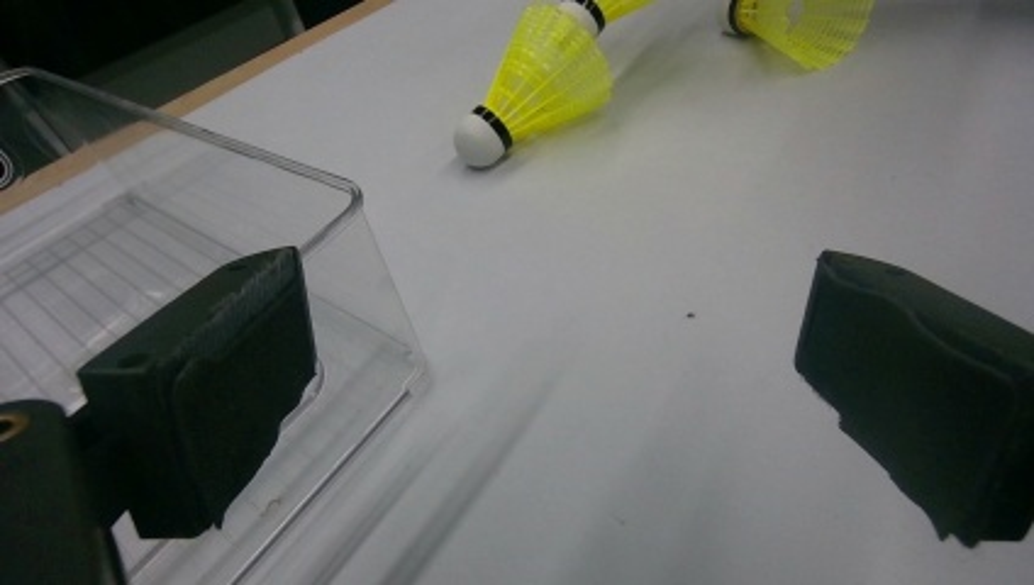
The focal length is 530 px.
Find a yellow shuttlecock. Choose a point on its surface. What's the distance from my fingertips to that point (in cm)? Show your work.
Where the fingertips would meet: pixel (565, 322), depth ≈ 11.2 cm
Yellow shuttlecock: pixel (813, 30), depth ≈ 29.0 cm
Ahead = object depth − fingertip depth = 29.0 − 11.2 = 17.8 cm
Right of the fingertips ≈ 15.5 cm
Down from the fingertips ≈ -15.1 cm
Total distance = √(ahead² + right² + down²) = √(17.8² + 15.5² + (-15.1)²) = 28.0 cm
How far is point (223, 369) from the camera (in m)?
0.07
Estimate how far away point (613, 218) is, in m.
0.24
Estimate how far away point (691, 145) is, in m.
0.27
